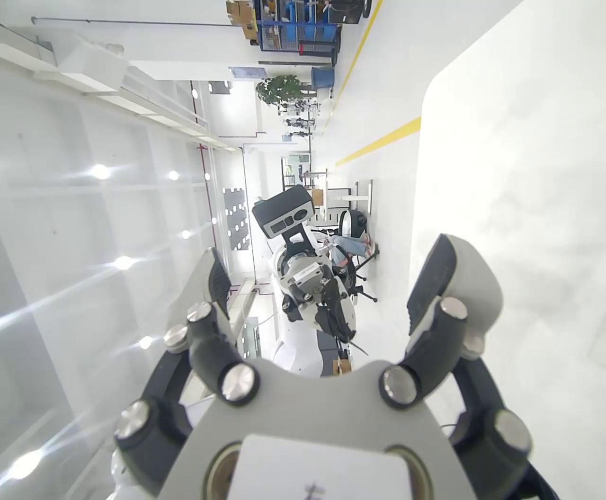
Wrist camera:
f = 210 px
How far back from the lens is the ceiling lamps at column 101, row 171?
4.08 metres
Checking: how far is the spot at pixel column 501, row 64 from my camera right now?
0.31 metres
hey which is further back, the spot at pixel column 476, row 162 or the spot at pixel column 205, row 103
the spot at pixel column 205, row 103
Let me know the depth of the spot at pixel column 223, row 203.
7.29 metres
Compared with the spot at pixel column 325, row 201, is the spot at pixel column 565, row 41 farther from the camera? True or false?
false
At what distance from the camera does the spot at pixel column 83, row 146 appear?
3.82 metres
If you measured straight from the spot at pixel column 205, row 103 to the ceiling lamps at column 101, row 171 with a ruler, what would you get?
3.84 metres
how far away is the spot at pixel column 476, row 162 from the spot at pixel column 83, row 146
5.92 metres
